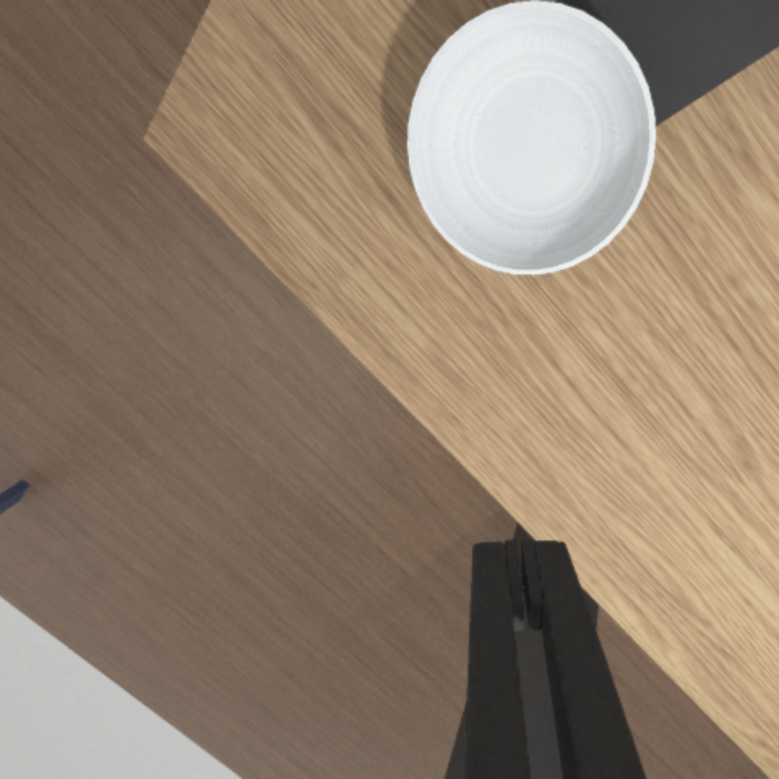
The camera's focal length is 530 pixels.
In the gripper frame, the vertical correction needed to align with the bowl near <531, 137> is 67 millimetres up.
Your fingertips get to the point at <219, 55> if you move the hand 185 millimetres to the left, 118 millimetres up and 369 millimetres forward.
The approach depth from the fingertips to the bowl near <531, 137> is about 301 millimetres.
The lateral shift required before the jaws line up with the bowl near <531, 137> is 34 millimetres to the right.
